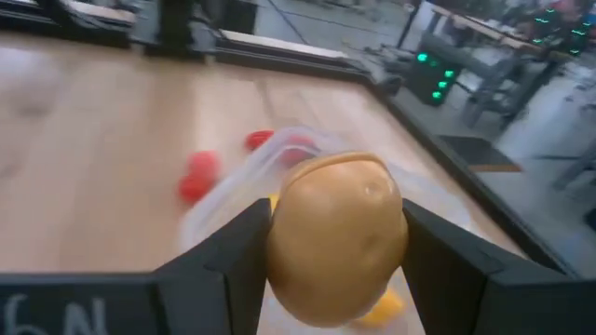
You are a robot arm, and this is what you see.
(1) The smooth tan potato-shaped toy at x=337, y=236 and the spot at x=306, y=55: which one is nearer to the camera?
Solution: smooth tan potato-shaped toy at x=337, y=236
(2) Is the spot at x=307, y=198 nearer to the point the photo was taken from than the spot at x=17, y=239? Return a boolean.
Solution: True
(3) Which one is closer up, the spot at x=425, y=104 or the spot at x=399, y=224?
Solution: spot at x=399, y=224
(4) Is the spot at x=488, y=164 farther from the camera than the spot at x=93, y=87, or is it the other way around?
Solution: spot at x=488, y=164
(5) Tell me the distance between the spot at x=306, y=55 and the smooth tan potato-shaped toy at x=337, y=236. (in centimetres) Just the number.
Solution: 61.2
